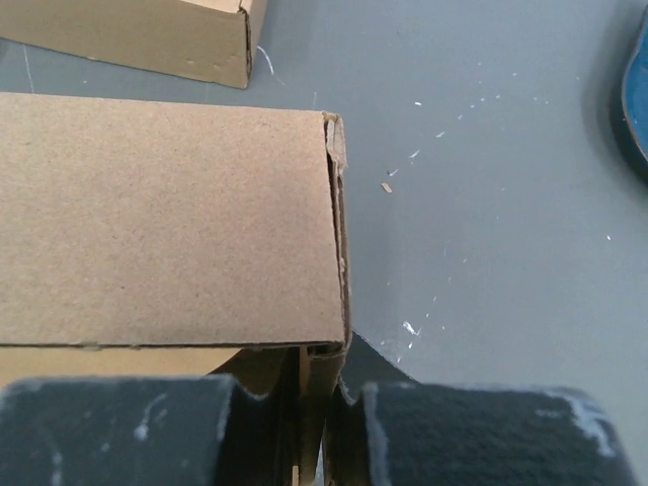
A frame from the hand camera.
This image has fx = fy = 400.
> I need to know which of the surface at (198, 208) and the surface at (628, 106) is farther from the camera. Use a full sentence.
When the surface at (198, 208) and the surface at (628, 106) are compared by camera distance, the farther is the surface at (628, 106).
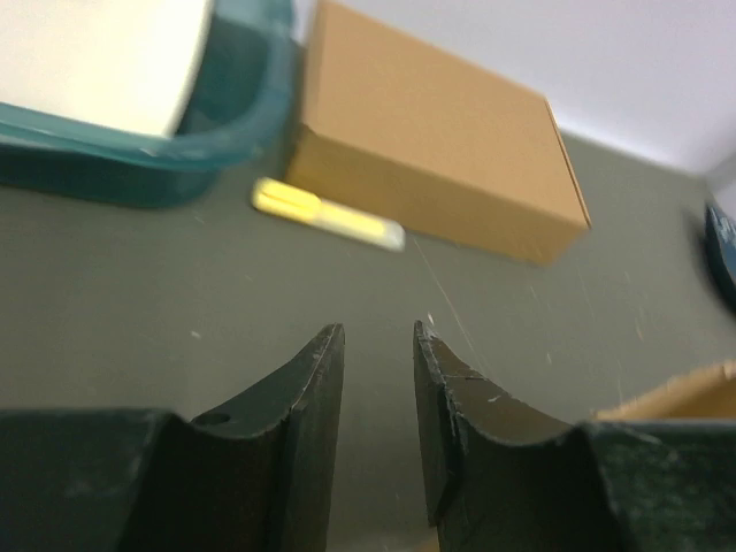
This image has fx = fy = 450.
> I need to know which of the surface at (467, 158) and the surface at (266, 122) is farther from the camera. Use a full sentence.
When the surface at (467, 158) and the surface at (266, 122) are compared by camera distance, the farther is the surface at (467, 158).
